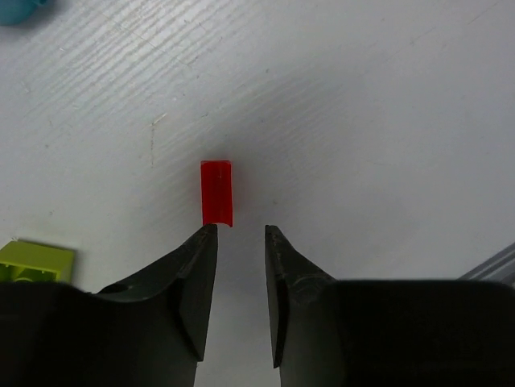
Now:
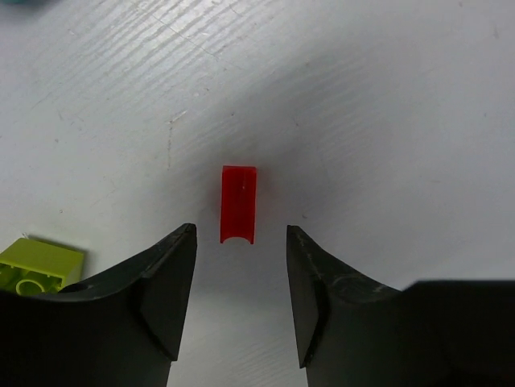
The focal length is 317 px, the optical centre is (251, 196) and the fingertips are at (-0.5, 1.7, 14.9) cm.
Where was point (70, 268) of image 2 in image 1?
[63, 264]
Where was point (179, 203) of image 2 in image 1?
[163, 197]
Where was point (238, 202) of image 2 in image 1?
[217, 191]
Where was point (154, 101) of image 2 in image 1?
[136, 107]
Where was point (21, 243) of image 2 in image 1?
[13, 245]
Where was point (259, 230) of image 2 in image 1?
[236, 215]
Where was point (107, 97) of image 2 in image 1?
[94, 104]
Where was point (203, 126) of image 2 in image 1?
[181, 126]
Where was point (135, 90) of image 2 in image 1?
[120, 97]
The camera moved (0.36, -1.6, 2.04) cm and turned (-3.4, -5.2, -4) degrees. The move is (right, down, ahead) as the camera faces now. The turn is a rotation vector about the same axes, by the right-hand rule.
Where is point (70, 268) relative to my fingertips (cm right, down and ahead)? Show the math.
In image 1: (63, 264)
Lens distortion: small
With the camera's turn undone = (63, 264) rotated by (3.4, 5.2, 4) degrees = (98, 230)
Parallax in y = 230 - 268 = -38 px
Pixels from centre = 230 - 196 = 34 px
Depth = (focal length × move down - pixels from centre × move ahead) / parallax = (317 × (-1.6) - 34 × 2.04) / (-38) = (-507.2 - 69.36) / (-38) = -576.56 / (-38) = 15.2 cm
Right of the camera = (x - centre x) × depth / focal length = (70 - 251) × 15.2 / 317 = -8.7 cm
Down from the camera = (y - centre y) × depth / focal length = (268 - 196) × 15.2 / 317 = 3.5 cm
From the fingertips = (right, down, depth) - fingertips = (-8.7, 3.5, 15.2) - (-0.5, 1.7, 14.9) = (-8.2, 1.8, 0.3) cm
Would closing now pinch that exact spot? no
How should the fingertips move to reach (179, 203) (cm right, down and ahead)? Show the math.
In image 1: (163, 197)
Lens distortion: small
With the camera's turn undone = (163, 197) rotated by (3.4, 5.2, 4) degrees = (194, 173)
Parallax in y = 173 - 203 = -30 px
Pixels from centre = 173 - 196 = -23 px
Depth = (focal length × move down - pixels from centre × move ahead) / parallax = (317 × (-1.6) - (-23) × 2.04) / (-30) = (-507.2 - (-46.92)) / (-30) = -460.28 / (-30) = 15.3 cm
Right of the camera = (x - centre x) × depth / focal length = (179 - 251) × 15.3 / 317 = -3.5 cm
Down from the camera = (y - centre y) × depth / focal length = (203 - 196) × 15.3 / 317 = 0.3 cm
From the fingertips = (right, down, depth) - fingertips = (-3.5, 0.3, 15.3) - (-0.5, 1.7, 14.9) = (-3.0, -1.4, 0.4) cm
Would closing now pinch that exact spot? maybe
